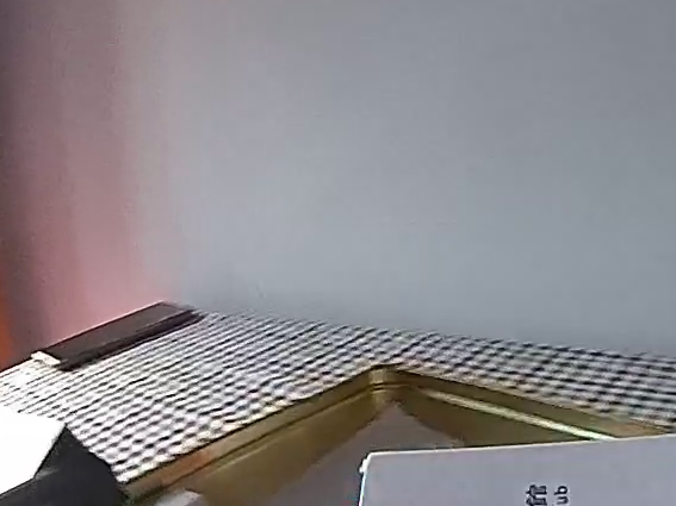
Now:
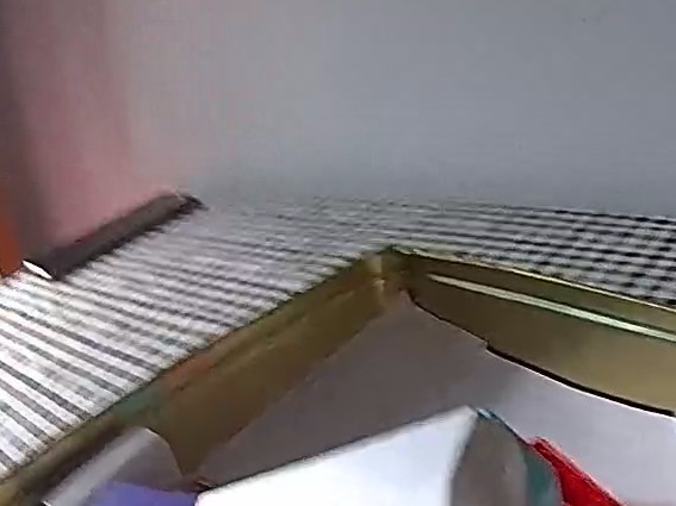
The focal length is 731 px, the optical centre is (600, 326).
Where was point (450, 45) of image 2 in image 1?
[436, 193]
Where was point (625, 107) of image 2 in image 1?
[585, 256]
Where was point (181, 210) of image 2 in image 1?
[180, 319]
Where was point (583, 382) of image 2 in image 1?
hidden
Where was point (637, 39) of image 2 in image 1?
[598, 197]
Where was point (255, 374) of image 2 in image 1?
[274, 458]
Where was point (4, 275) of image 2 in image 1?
out of view
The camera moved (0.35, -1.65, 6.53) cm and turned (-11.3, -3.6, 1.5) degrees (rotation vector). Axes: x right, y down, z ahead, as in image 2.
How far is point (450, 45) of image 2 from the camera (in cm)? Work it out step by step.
Match in image 1: (436, 193)
Lens distortion: too large to triangulate
Depth ~ 45.5 cm
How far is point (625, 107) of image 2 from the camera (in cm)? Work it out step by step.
Match in image 1: (585, 256)
Lens distortion: too large to triangulate
Depth ~ 43.3 cm
